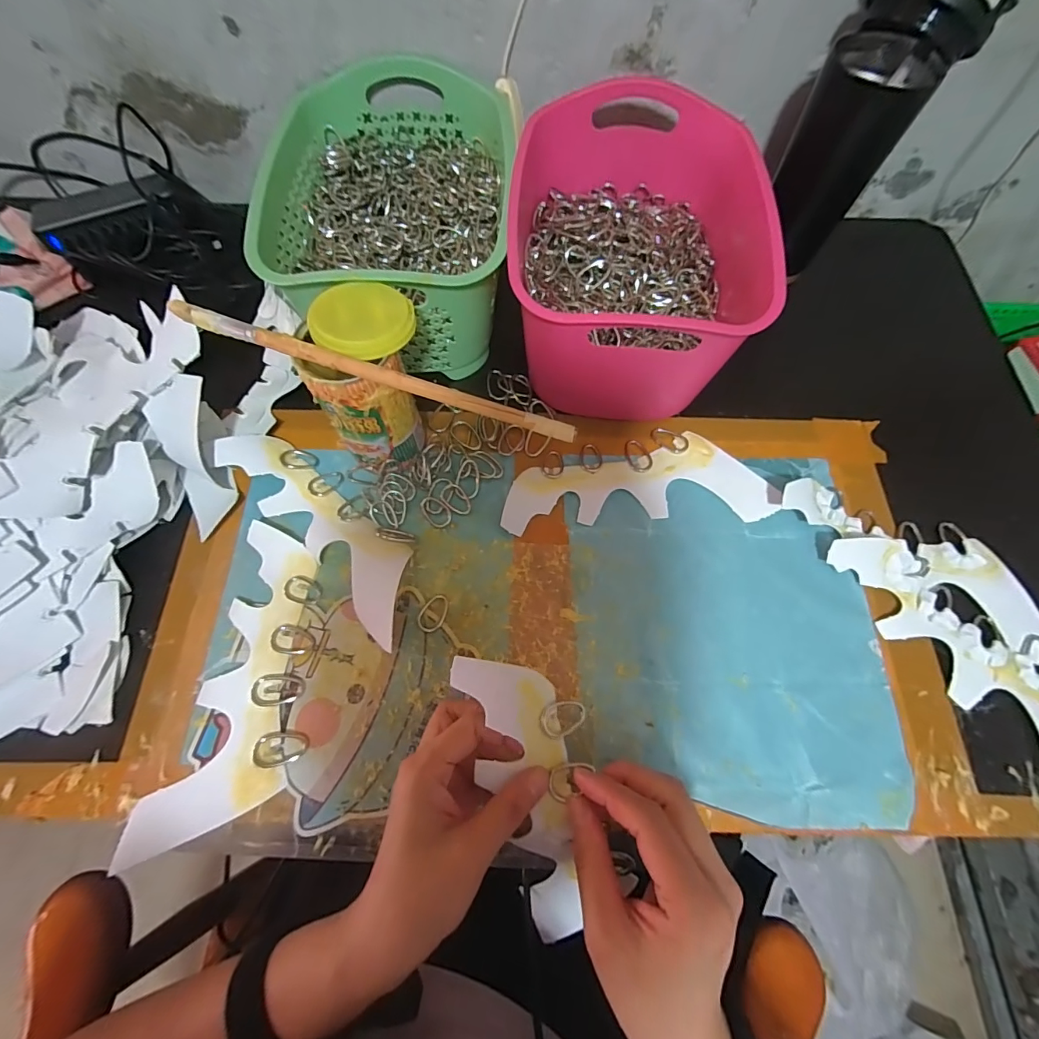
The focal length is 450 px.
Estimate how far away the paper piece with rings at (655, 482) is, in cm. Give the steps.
Opposite edges: (502, 512), (782, 494)
Real size across the line of sight ≈ 23.6 cm
Apparent size = √((782 - 502)² + (512 - 494)²) = 281 px
Depth = focal length · real size / apparent size = 450 · 23.6 / 281 = 37.8 cm
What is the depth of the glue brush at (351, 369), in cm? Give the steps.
Opposite edges: (168, 308), (575, 436)
Real size across the line of sight ≈ 25.4 cm
Apparent size = √((575 - 168)² + (436 - 308)²) = 427 px
Depth = focal length · real size / apparent size = 450 · 25.4 / 427 = 26.8 cm
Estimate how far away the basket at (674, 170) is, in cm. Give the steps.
Opposite edges: (646, 76), (646, 422)
Real size across the line of sight ≈ 30.6 cm
Apparent size = 422 - 76 = 346 px
Depth = focal length · real size / apparent size = 450 · 30.6 / 346 = 39.8 cm
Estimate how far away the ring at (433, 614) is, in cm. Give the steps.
Opposite edges: (433, 597), (433, 633)
Real size across the line of sight ≈ 2.7 cm
Apparent size = 633 - 597 = 36 px
Depth = focal length · real size / apparent size = 450 · 2.7 / 36 = 33.8 cm
